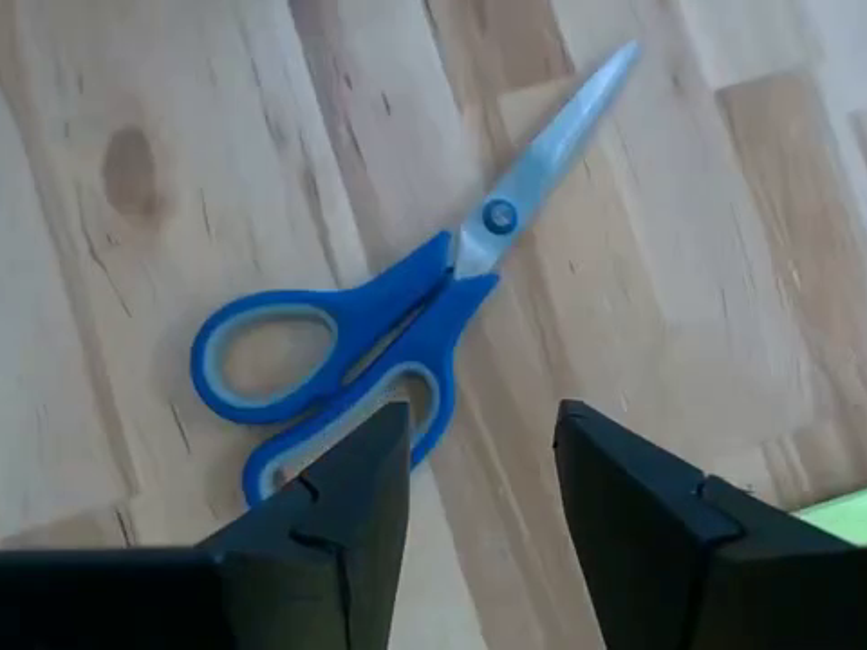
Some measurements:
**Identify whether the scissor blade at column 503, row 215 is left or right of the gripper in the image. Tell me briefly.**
For the scissor blade at column 503, row 215, it's right.

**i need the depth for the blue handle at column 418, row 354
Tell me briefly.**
That's 18.1 cm.

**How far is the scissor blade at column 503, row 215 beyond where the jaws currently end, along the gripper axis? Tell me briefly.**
9.3 cm or so.

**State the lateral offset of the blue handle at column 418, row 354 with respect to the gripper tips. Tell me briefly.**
Roughly 1.6 cm to the left.

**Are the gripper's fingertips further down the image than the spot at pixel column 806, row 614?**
No.

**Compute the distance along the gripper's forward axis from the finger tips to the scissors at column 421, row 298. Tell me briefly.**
Roughly 8.1 cm.

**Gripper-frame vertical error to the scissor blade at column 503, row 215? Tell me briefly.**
Estimate: 2.3 cm up.

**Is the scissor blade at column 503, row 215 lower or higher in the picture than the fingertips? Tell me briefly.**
In the picture, the scissor blade at column 503, row 215 appears higher than the fingertips.

